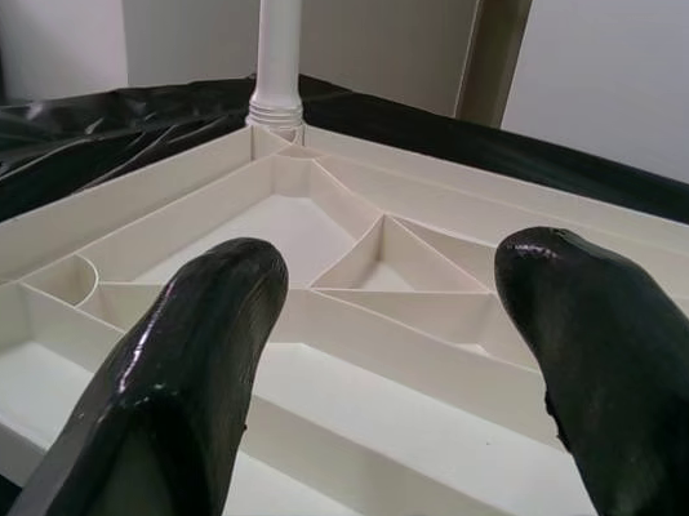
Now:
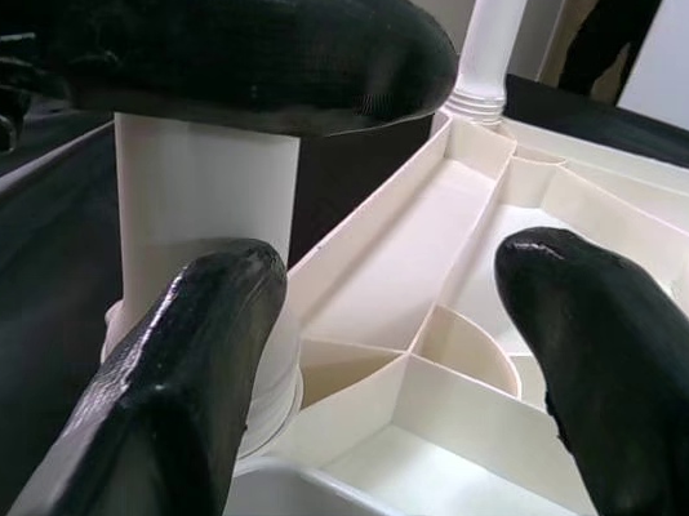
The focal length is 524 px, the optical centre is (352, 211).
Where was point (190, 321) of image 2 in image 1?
on the gripper
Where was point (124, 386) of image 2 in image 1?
on the gripper
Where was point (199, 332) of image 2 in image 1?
on the gripper
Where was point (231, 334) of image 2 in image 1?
on the gripper
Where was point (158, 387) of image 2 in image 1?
on the gripper
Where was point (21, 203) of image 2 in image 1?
out of view
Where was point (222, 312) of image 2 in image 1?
on the gripper
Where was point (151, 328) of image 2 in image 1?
on the gripper
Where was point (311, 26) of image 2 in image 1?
moved
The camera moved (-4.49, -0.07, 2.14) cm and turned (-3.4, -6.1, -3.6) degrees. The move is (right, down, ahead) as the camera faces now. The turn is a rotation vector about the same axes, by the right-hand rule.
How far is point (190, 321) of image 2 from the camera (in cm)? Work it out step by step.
In image 1: it moves with the camera, so can't triangulate
Depth ~ 6.6 cm
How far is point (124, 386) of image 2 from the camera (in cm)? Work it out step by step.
In image 1: it moves with the camera, so can't triangulate
Depth ~ 5.8 cm
